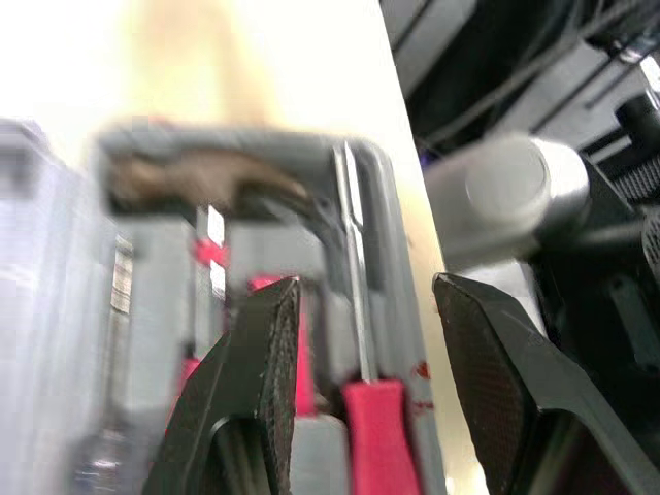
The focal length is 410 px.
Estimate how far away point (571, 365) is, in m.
0.064
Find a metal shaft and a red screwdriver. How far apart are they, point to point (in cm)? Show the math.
Metal shaft: pixel (344, 160), depth ≈ 17.2 cm
Red screwdriver: pixel (384, 468), depth ≈ 12.9 cm
Gap in the image plane ≈ 10.8 cm
Depth gap = 17.2 - 12.9 = 4.3 cm
Total distance = sqrt(gap in the image plane^2 + depth gap^2) = sqrt(10.8^2 + 4.3^2) = 11.6 cm
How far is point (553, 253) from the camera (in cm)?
28.9
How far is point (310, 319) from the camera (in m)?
0.146
